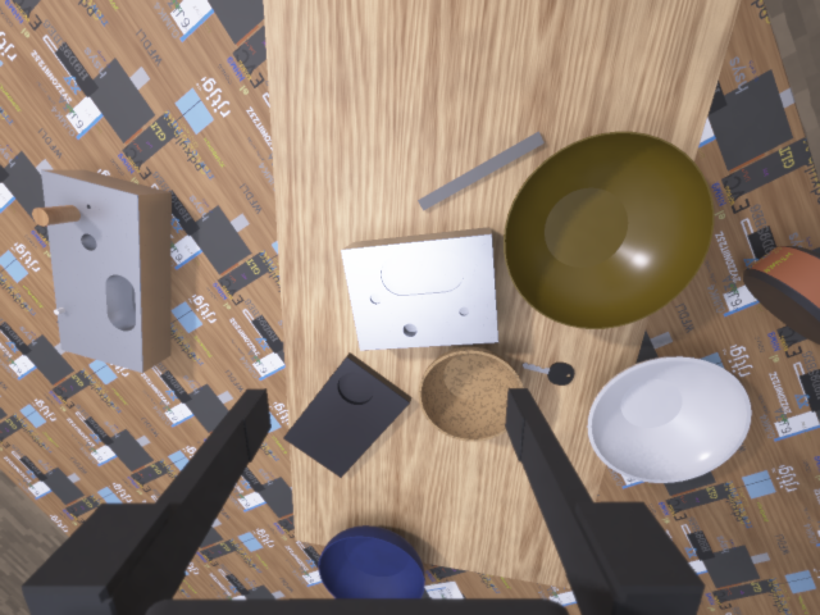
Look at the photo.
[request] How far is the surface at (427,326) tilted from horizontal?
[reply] 0 deg
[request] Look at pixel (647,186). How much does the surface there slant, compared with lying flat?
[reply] 40 deg
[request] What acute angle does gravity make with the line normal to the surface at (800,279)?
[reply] 54 deg
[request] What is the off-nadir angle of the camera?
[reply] 21 deg
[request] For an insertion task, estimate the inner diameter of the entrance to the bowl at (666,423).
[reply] 13.3 centimetres
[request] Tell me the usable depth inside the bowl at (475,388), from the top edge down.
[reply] 4.1 centimetres
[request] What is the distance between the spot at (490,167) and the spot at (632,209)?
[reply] 12.8 centimetres
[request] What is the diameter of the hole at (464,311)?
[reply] 0.9 centimetres
